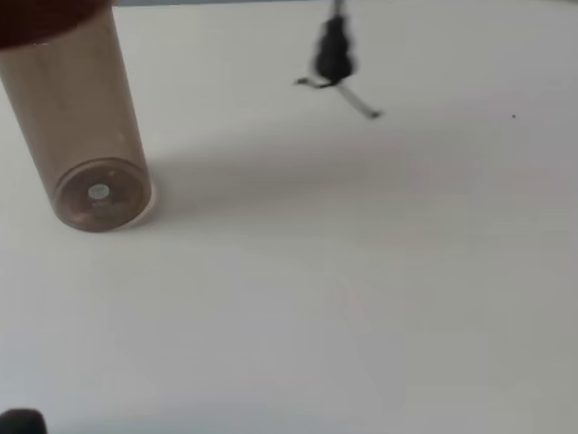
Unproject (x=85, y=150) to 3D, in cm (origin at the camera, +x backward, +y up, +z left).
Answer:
(-43.6, 3.6, 11.1)

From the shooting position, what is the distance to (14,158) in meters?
0.533

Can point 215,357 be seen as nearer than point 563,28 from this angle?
Yes

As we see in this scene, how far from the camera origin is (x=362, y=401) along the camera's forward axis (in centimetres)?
41.0

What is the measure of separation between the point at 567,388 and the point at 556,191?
0.490 feet

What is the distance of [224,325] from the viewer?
1.451 ft

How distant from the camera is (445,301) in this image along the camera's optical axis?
0.452 meters

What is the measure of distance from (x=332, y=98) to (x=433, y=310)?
0.651 feet

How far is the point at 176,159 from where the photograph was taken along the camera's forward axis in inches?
20.98

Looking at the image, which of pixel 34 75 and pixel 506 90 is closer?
pixel 34 75

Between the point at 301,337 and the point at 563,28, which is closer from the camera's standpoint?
the point at 301,337

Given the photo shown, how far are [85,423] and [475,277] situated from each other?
0.766 feet

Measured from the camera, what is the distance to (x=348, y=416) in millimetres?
403

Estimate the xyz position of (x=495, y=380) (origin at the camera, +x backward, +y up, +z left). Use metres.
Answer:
(-0.417, -0.088, -0.111)

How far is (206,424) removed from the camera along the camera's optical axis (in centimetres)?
40.1

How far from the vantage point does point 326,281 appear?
46.2cm

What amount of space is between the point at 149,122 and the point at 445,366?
0.271 metres

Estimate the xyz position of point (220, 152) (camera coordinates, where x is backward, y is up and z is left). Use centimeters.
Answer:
(-53.8, 4.4, 4.7)

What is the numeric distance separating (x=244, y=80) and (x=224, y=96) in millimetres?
25

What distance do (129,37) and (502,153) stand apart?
30.2cm

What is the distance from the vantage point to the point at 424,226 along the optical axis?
19.36 inches
